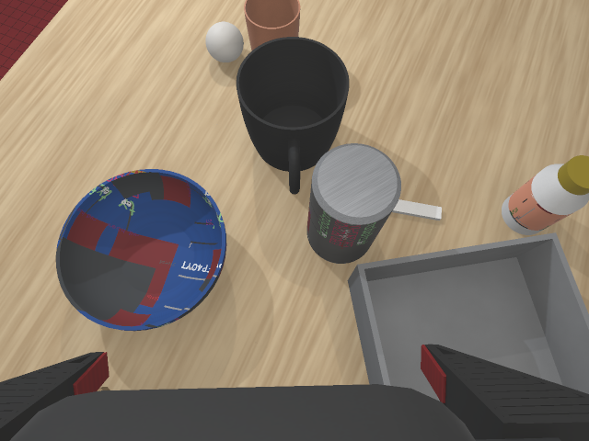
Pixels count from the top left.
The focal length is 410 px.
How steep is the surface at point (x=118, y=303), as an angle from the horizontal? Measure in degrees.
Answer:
39 deg.
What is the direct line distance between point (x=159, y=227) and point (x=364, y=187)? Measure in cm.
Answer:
21.9 centimeters.
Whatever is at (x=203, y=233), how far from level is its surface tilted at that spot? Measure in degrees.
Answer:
35 deg.
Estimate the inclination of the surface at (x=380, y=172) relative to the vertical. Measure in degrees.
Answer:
90 deg.
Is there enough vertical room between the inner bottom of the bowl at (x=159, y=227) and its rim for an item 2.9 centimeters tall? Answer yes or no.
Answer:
Yes.
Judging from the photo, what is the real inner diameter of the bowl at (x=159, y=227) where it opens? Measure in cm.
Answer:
13.9 centimeters.
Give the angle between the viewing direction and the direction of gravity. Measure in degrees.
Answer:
20 deg.
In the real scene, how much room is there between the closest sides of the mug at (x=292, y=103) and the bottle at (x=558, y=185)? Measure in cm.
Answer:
18.1 centimeters.
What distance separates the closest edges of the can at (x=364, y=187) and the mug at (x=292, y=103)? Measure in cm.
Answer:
1.5 centimeters.
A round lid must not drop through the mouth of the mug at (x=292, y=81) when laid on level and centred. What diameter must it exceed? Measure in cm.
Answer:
9.5 centimeters.
